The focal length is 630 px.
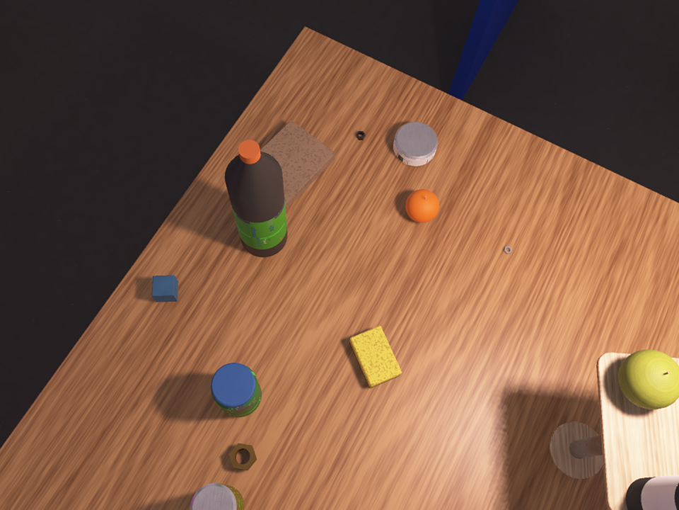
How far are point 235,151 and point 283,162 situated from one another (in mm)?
107

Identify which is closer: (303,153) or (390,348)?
(390,348)

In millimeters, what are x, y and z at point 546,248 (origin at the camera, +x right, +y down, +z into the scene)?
(392, -13, 1200)

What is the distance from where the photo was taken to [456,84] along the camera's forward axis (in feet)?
7.449

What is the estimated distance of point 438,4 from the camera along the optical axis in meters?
2.617

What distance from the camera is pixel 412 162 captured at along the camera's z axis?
1.236 metres

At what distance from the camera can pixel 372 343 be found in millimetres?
1091

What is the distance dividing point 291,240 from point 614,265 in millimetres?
608

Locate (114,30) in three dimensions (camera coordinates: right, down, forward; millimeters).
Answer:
(-885, -885, 2500)

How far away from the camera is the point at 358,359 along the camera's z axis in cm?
108.3

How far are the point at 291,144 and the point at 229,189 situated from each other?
304mm

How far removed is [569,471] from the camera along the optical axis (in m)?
1.047

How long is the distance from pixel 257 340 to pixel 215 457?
0.205 metres

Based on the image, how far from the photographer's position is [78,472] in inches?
40.20

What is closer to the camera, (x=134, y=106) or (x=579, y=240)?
(x=579, y=240)

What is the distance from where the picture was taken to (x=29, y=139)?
7.567 feet

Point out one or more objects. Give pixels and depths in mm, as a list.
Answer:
- can (415, 144): 1230 mm
- cube (165, 288): 1100 mm

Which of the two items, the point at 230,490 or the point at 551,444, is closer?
the point at 230,490
